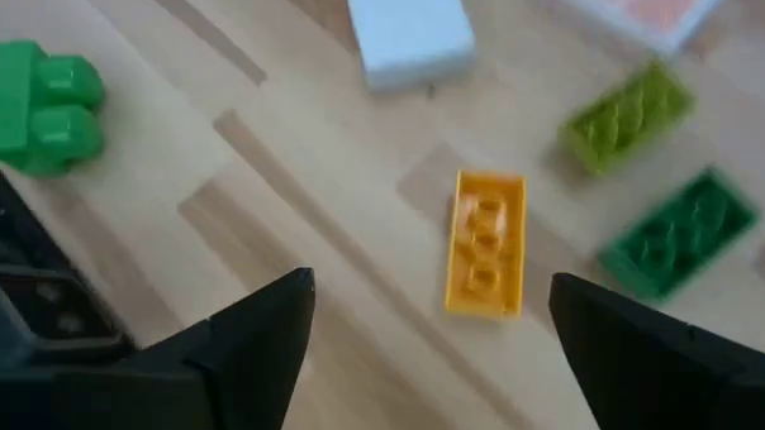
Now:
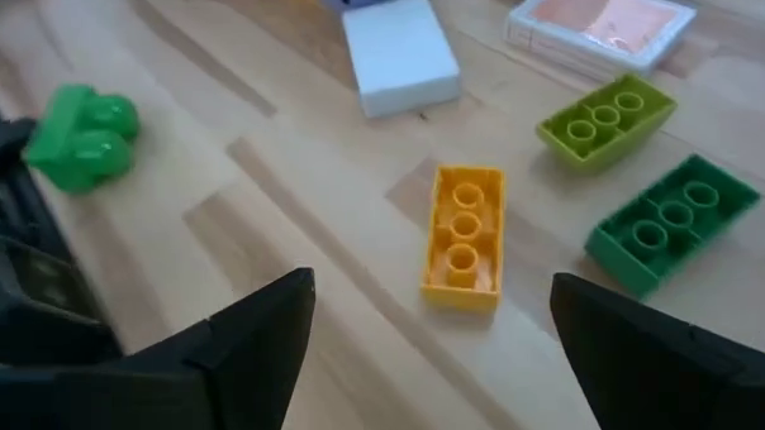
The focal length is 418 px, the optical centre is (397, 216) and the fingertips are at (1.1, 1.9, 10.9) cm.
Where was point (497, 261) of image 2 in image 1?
[519, 281]
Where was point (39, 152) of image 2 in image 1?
out of view
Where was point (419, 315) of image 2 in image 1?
[435, 318]
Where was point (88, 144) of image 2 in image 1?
[52, 126]
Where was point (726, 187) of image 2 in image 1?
[733, 207]
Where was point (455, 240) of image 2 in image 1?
[477, 254]
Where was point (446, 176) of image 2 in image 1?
[467, 182]
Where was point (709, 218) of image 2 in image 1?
[714, 236]
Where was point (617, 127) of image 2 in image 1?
[639, 129]
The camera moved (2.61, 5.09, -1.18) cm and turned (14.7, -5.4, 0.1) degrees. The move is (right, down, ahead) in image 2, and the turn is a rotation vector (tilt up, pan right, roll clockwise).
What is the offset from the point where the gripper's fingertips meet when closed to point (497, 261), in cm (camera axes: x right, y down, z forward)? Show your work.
Match in image 1: (519, 281)
Lens distortion: small
Corrected for the turn = (519, 281) rotated by (-14.7, 5.4, -0.1) degrees = (575, 402)
Shift in y = 402 - 261 = 141 px
Pixels from centre = 402 - 216 = 186 px
Depth = (focal length * move down - pixels from centre * move ahead) / shift = (418 * 5.09 - 186 * (-1.18)) / 141 = (2127.62 - (-219.48)) / 141 = 2347.1 / 141 = 16.6 cm
Right of the camera = (x - centre x) * depth / focal length = (497 - 397) * 16.6 / 418 = 4.0 cm
Down from the camera = (y - centre y) * depth / focal length = (261 - 216) * 16.6 / 418 = 1.8 cm
Offset = (right, down, depth) - fingertips = (4.0, 1.8, 16.6) - (1.1, 1.9, 10.9) = (2.9, -0.1, 5.7) cm
Between the fingers? no
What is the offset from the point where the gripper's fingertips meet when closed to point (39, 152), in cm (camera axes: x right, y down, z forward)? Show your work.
Match in image 1: out of view, so can't triangulate
Depth ≈ 22.3 cm
Right of the camera ≈ -19.4 cm
Down from the camera ≈ -3.5 cm
Offset = (right, down, depth) - fingertips = (-19.4, -3.5, 22.3) - (1.1, 1.9, 10.9) = (-20.5, -5.4, 11.4) cm
Between the fingers? no
